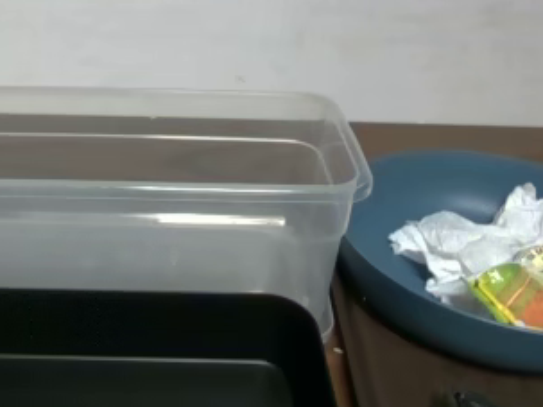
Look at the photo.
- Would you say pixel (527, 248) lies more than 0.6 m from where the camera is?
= no
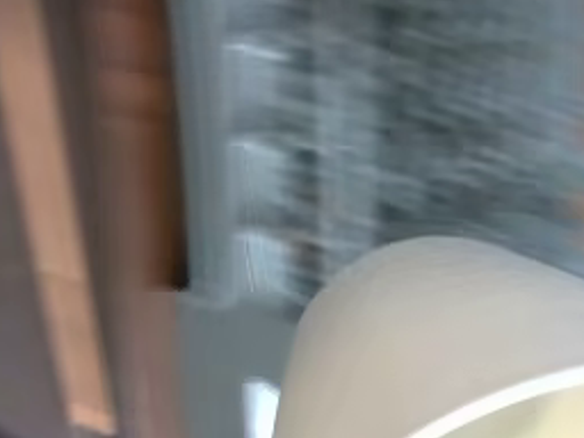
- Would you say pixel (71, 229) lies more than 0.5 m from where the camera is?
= no
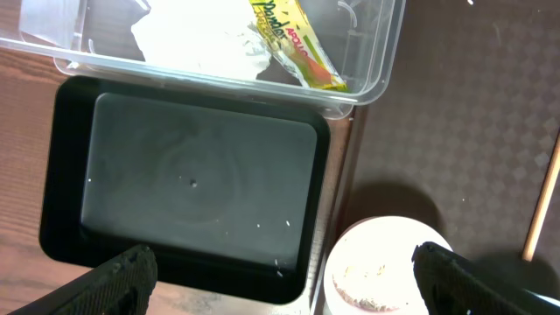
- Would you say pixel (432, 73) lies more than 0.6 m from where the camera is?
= no
